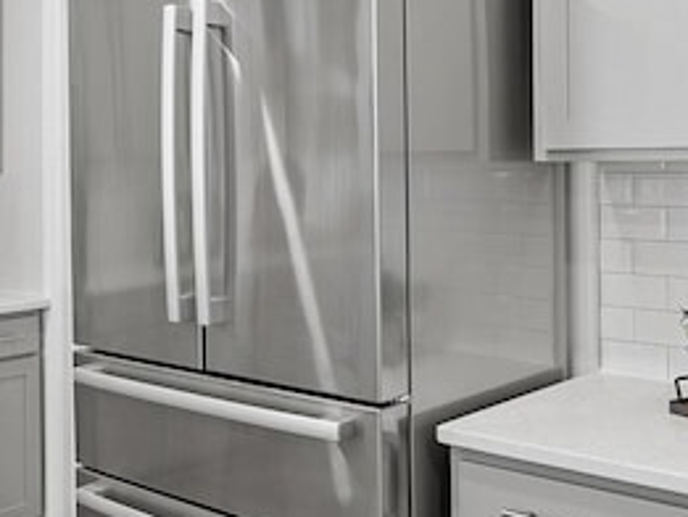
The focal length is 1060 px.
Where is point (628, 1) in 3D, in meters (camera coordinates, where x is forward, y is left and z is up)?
(2.14, -0.57, 0.52)

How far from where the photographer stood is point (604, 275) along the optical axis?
2.60 metres

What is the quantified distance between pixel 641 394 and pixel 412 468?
0.61 metres

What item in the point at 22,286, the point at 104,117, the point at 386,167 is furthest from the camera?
the point at 22,286

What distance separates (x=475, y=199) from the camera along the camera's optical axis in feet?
7.38

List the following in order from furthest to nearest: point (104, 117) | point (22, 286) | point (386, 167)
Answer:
1. point (22, 286)
2. point (104, 117)
3. point (386, 167)

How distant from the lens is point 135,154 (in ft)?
7.84

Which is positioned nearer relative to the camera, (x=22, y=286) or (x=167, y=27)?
(x=167, y=27)

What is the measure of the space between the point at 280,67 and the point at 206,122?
0.21m

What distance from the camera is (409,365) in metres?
2.09

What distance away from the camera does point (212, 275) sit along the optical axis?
88.1 inches

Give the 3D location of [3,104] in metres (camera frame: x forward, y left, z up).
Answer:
(4.10, 1.35, 0.61)

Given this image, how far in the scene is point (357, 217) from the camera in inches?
79.6

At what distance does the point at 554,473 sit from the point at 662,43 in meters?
0.85

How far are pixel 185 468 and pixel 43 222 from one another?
72.8 inches

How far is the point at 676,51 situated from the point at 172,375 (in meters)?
1.26

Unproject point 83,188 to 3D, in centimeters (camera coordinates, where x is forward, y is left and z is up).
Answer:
(253, 63, 17)

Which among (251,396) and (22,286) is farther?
(22,286)

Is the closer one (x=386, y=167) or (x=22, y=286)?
(x=386, y=167)

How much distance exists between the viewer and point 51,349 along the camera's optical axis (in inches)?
155

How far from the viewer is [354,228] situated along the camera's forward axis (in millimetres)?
2026

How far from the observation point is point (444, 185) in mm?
2152

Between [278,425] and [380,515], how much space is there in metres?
0.26
